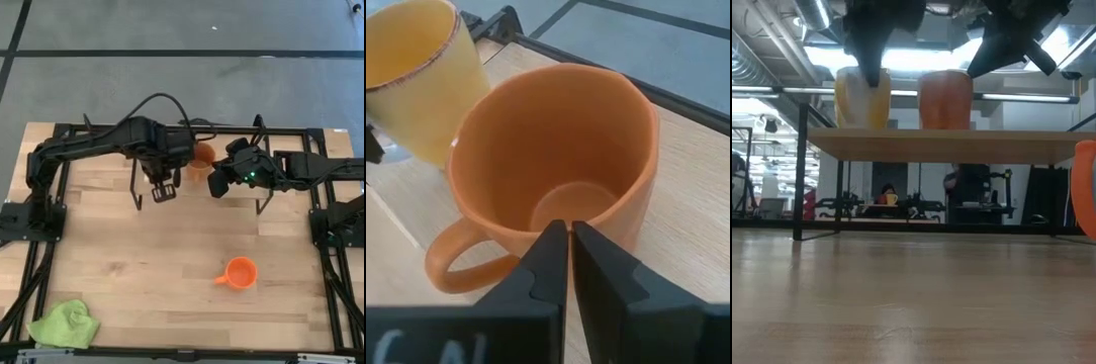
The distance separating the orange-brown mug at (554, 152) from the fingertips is 0.098 m.
